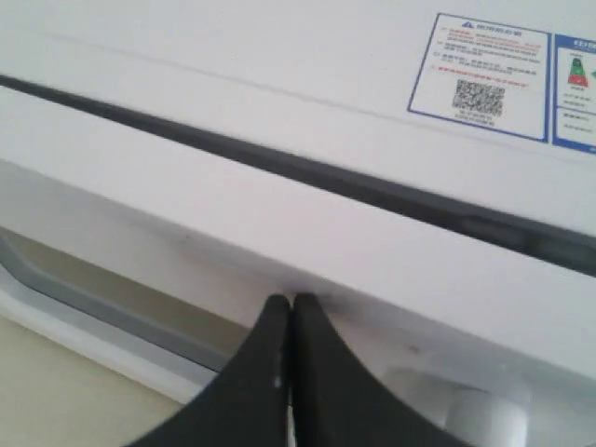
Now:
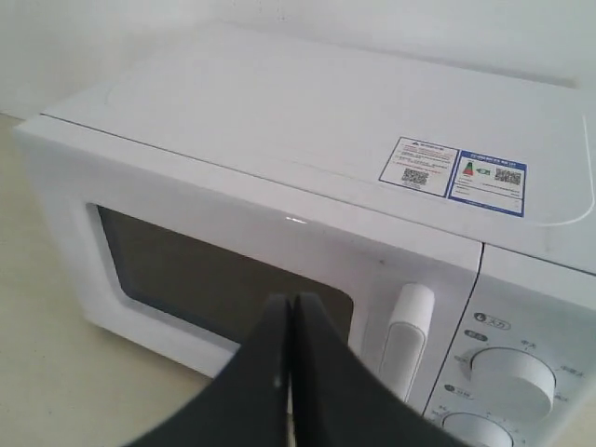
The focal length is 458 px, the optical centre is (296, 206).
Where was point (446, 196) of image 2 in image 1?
[549, 140]
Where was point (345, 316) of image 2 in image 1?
hidden
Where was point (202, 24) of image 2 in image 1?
out of view
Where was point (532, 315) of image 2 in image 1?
out of view
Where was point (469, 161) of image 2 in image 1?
[575, 56]
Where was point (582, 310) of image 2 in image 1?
out of view
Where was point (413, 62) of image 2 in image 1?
out of view
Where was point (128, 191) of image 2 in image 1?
out of view
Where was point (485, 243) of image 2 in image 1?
out of view
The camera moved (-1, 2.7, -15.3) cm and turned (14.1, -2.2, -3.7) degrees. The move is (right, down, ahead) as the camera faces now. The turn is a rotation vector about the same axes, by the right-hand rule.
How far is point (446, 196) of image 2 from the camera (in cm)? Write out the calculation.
In image 1: (549, 140)
Lens distortion: small
Without the rotation = (549, 140) rotated by (-14.1, 2.2, 3.7) degrees = (572, 271)
Disparity in x = 572 − 446 = 126 px
Pixels from centre = 572 − 296 = 276 px
Depth = (focal length × move right − pixels from centre × move ahead) ÷ disparity = (458 × (-1) − 276 × (-15.3)) ÷ 126 = (-458 − (-4222.8)) ÷ 126 = 3764.8 ÷ 126 = 29.9 cm
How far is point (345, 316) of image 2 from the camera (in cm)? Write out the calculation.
In image 1: hidden, so can't triangulate
Depth ≈ 32.0 cm
